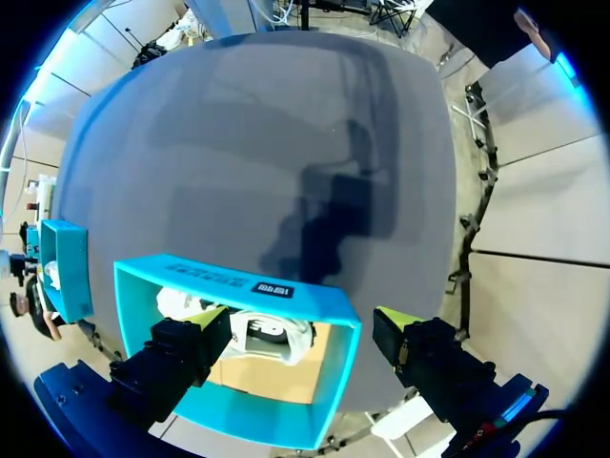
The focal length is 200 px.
point (x=331, y=380) to the box at (x=239, y=287) dist	0.196 metres.
distant one of point (x=161, y=308), point (x=444, y=227)	Point (x=444, y=227).
point (x=154, y=308) z distance from camera	0.314 metres.
point (x=331, y=380) z distance from camera	0.244 metres.
